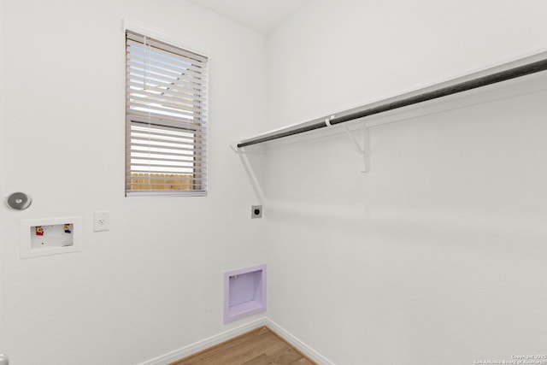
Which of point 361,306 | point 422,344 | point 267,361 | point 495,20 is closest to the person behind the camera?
point 495,20

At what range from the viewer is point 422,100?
1.02 m

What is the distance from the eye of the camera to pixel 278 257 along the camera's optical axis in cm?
211

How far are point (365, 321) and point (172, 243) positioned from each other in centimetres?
130

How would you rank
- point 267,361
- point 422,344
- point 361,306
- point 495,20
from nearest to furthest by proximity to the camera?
point 495,20
point 422,344
point 361,306
point 267,361

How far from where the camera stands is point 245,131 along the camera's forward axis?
2125 millimetres

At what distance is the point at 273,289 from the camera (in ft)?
7.08

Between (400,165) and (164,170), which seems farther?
(164,170)

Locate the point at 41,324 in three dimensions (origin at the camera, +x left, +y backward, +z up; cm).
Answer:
(121, -135, -74)

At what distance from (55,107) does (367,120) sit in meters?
1.69

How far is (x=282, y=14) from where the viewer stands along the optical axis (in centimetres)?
199

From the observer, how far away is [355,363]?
1544 millimetres

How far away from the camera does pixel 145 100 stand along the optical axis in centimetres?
167

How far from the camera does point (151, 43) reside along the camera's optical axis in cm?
169

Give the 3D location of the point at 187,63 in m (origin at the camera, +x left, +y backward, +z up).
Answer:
(0.61, -1.85, 0.84)

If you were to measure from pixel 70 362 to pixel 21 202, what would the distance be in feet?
2.98

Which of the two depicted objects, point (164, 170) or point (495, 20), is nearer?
point (495, 20)

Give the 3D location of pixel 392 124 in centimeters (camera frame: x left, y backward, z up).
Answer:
(-62, -136, 30)

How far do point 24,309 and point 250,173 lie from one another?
1536 millimetres

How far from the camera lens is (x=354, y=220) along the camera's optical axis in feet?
5.06

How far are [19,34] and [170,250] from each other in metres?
1.40

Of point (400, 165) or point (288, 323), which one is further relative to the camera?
point (288, 323)

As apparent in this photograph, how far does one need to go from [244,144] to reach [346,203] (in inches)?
34.1
